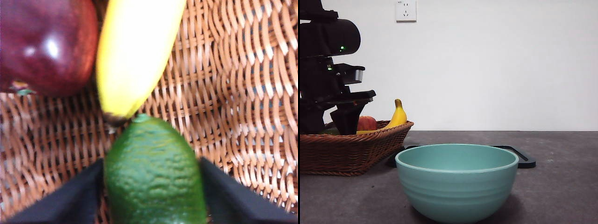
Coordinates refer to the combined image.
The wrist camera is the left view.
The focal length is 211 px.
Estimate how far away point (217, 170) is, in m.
0.102
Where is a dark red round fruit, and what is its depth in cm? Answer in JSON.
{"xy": [47, 44], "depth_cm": 9.1}
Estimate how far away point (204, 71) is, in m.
0.151
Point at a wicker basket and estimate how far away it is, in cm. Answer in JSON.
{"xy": [233, 93], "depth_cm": 14.0}
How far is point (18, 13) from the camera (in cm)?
8.4
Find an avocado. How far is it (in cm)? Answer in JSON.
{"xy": [153, 173], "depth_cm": 8.9}
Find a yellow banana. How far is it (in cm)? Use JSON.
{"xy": [135, 52], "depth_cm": 10.3}
